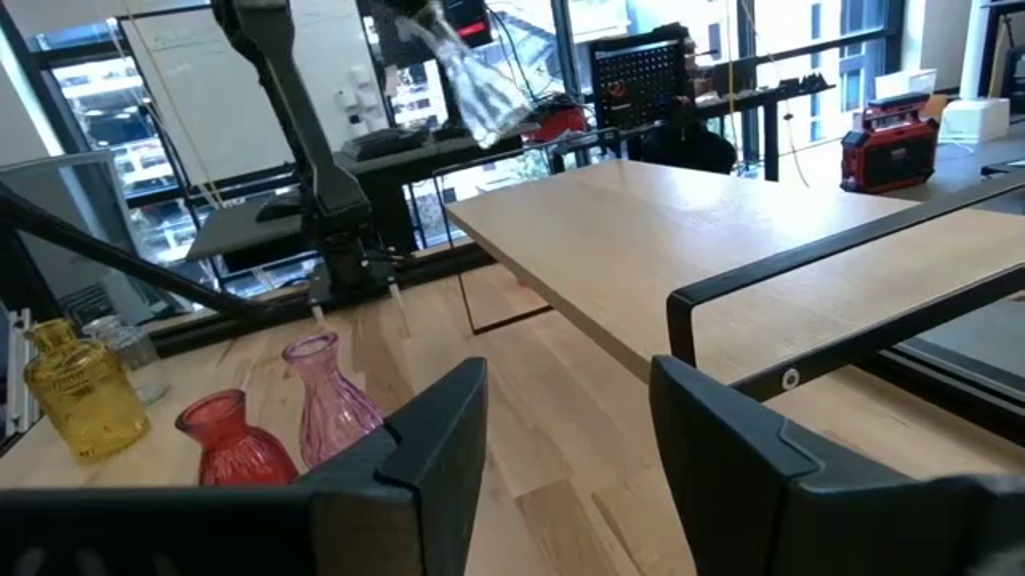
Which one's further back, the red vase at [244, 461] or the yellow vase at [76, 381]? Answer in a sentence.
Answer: Of the red vase at [244, 461] and the yellow vase at [76, 381], the one sitting further away is the yellow vase.
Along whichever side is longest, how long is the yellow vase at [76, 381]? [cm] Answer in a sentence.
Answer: The longest measurement of the yellow vase at [76, 381] is around 13.1 centimeters.
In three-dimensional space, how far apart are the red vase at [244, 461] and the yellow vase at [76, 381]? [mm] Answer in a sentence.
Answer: Measured in 3D, the distance from the red vase at [244, 461] to the yellow vase at [76, 381] is 286 millimeters.
